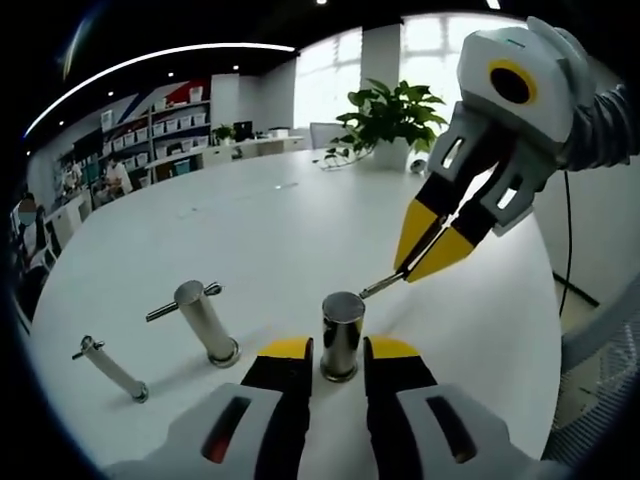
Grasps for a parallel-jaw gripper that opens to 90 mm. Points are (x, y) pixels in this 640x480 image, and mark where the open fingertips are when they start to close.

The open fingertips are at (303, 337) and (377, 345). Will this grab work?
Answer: Yes

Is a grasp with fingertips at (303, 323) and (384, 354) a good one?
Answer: Yes

